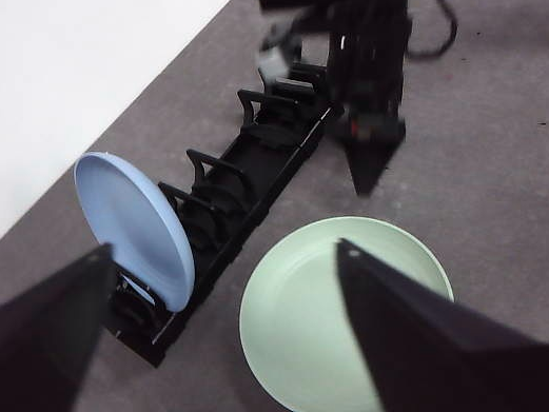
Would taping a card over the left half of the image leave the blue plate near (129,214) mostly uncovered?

no

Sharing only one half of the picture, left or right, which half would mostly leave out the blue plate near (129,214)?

right

